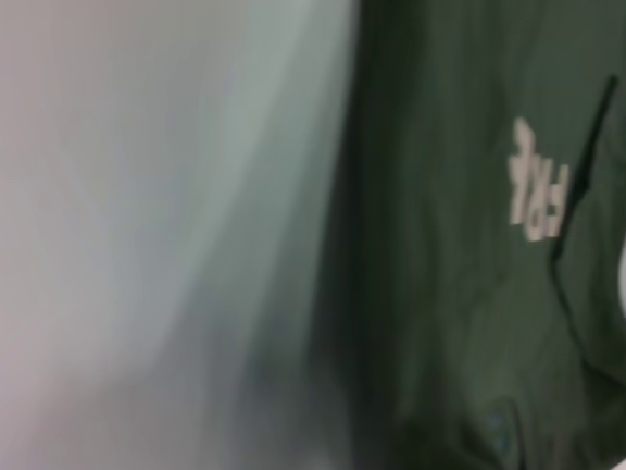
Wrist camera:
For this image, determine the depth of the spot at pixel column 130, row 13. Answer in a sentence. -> I'd say 14.4 cm.
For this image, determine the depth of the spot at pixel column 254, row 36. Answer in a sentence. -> I'd say 17.7 cm.
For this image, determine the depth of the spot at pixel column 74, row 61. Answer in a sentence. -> I'd say 13.4 cm.
